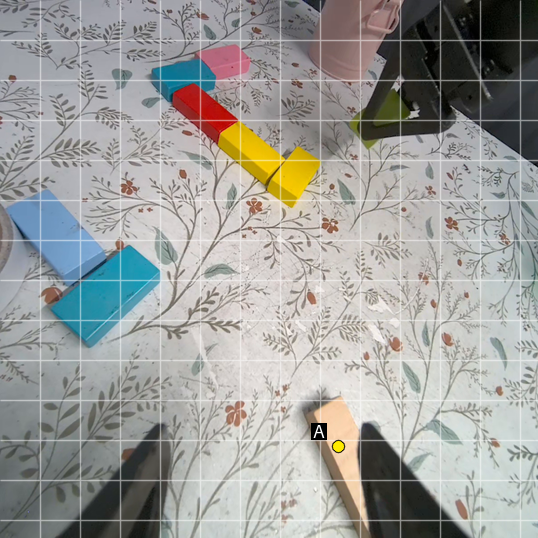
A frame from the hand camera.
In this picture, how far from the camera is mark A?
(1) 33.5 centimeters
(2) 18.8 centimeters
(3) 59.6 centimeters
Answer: (2) 18.8 centimeters
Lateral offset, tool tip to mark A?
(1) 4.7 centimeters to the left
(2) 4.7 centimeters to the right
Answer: (2) 4.7 centimeters to the right
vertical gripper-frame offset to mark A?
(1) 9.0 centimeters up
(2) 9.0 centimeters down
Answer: (2) 9.0 centimeters down
